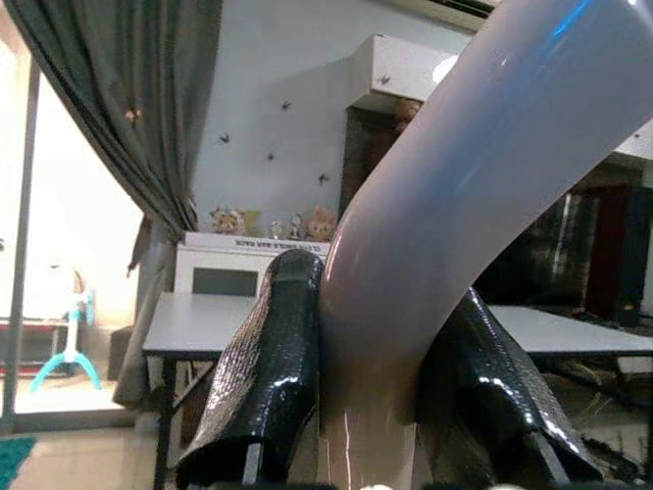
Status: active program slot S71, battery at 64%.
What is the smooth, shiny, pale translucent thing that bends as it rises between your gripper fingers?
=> It is a pale, curved, tube-like object.
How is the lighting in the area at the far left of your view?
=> Very bright and overexposed.
What is the distance between the camera and the point at pixel (449, 226)? (in cm) Digits only.
=> 5.8
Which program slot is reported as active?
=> The active program slot is S71.
How far back from the lens is the spot at (317, 351)? (in cm) Digits only.
=> 6.0
Range to the spot at (394, 435)? (in cm) Digits only.
=> 7.6
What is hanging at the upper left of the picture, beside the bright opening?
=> It is a dark grey curtain.
Please compute the straight-line distance between the spot at (398, 295) and the point at pixel (449, 226). (in cm) Digits only.
=> 1.3
